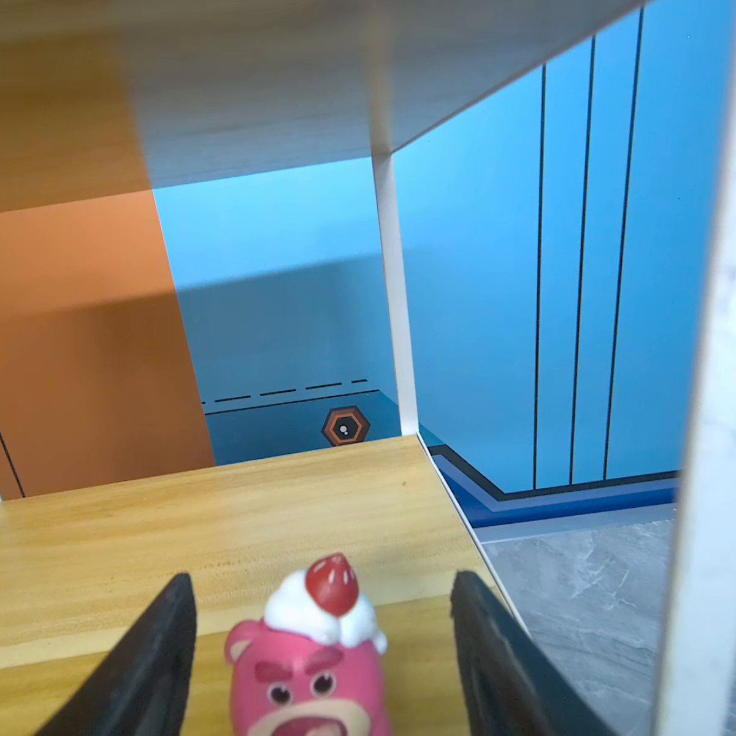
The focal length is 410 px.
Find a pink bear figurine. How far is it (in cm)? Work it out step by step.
Position in the image: (306, 681)
Endpoints: (225, 649), (386, 643)
Size in pixels = sqrt((386 - 225)^2 + (649 - 643)^2) = 161 px
True size: about 3.8 cm
Depth = focal length * true size / size in pixels = 410 * 3.8 / 161 = 9.7 cm
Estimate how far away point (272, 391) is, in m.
0.397
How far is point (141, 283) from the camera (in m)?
0.364
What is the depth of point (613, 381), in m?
0.400
